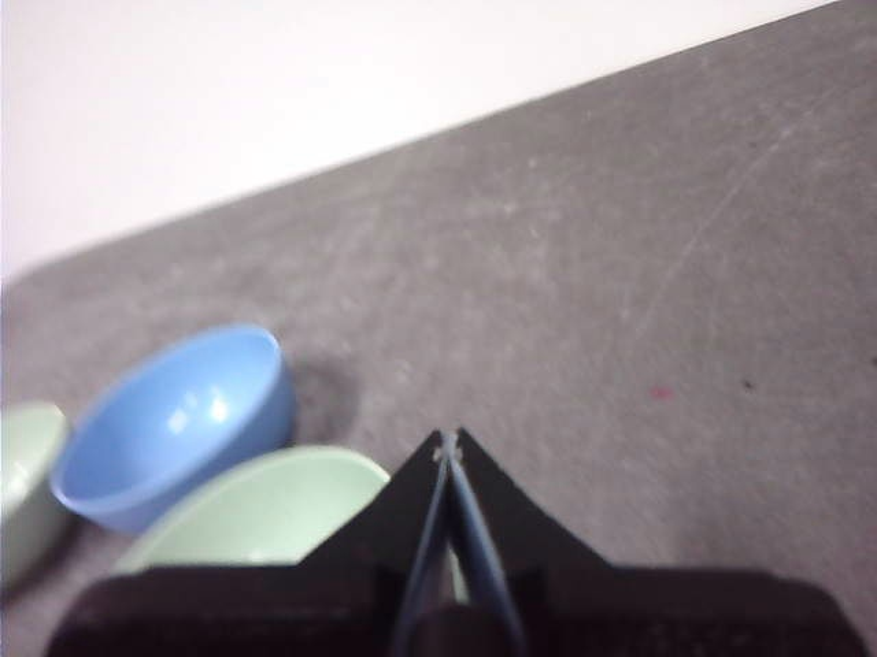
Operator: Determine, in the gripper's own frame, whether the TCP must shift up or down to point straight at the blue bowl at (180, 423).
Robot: down
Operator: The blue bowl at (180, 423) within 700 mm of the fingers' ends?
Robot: yes
